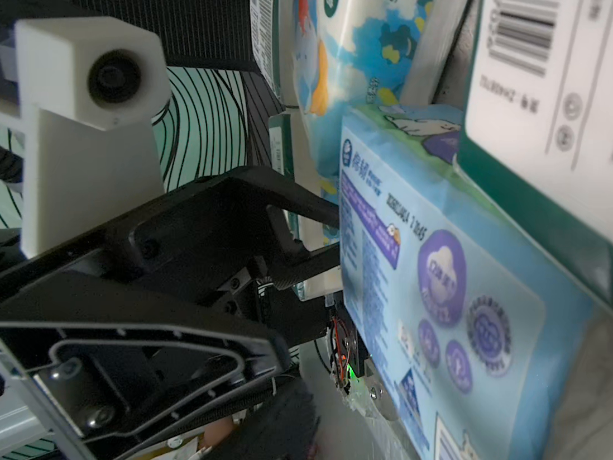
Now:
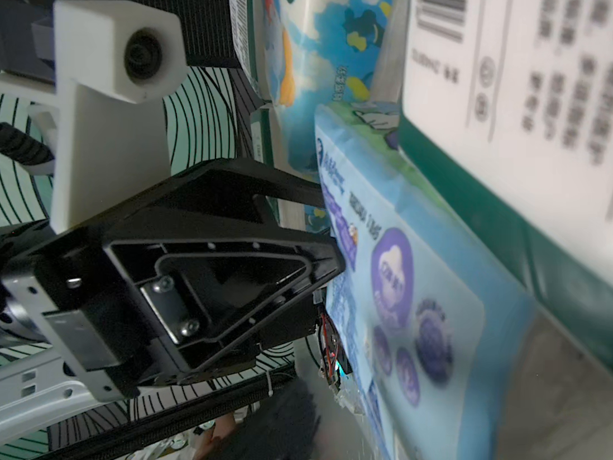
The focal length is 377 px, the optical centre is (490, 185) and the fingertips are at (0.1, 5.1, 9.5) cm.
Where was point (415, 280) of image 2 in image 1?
[468, 279]
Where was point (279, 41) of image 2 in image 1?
[314, 52]
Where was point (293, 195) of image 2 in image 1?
[311, 213]
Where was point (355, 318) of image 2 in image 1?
[385, 316]
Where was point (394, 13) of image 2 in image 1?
[428, 28]
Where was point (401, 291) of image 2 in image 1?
[453, 288]
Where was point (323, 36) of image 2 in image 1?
[359, 49]
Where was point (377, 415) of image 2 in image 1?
[412, 404]
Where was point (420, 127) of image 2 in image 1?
[488, 149]
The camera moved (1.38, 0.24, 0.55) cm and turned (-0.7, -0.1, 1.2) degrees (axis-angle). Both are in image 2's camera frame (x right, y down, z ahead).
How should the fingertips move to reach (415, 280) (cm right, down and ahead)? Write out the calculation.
Match in image 1: (468, 279)
Lens distortion: small
With the camera's turn undone = (468, 279) rotated by (0.7, 0.1, -1.2) degrees = (471, 275)
Parallax in x = 471 − 415 = 56 px
Pixels from centre = 471 − 490 = -19 px
Depth = (focal length × move right − pixels from centre × move ahead) ÷ parallax = (377 × 1.38 − (-19) × 0.55) ÷ 56 = (520.26 − (-10.45)) ÷ 56 = 530.71 ÷ 56 = 9.5 cm
Right of the camera ≈ -1.9 cm
Down from the camera ≈ 2.2 cm
From the fingertips = (right, down, depth) − fingertips = (-1.9, 2.2, 9.5) − (0.1, 5.1, 9.5) = (-2.0, -2.9, 0.0) cm
Between the fingers? no
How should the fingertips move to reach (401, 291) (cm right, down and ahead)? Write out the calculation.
Match in image 1: (453, 288)
Lens distortion: small
With the camera's turn undone = (453, 288) rotated by (0.7, 0.1, -1.2) degrees = (456, 284)
Parallax in x = 456 − 401 = 55 px
Pixels from centre = 456 − 490 = -34 px
Depth = (focal length × move right − pixels from centre × move ahead) ÷ parallax = (377 × 1.38 − (-34) × 0.55) ÷ 55 = (520.26 − (-18.7)) ÷ 55 = 538.96 ÷ 55 = 9.8 cm
Right of the camera ≈ -2.3 cm
Down from the camera ≈ 2.6 cm
From the fingertips = (right, down, depth) − fingertips = (-2.3, 2.6, 9.8) − (0.1, 5.1, 9.5) = (-2.4, -2.5, 0.3) cm
Between the fingers? no
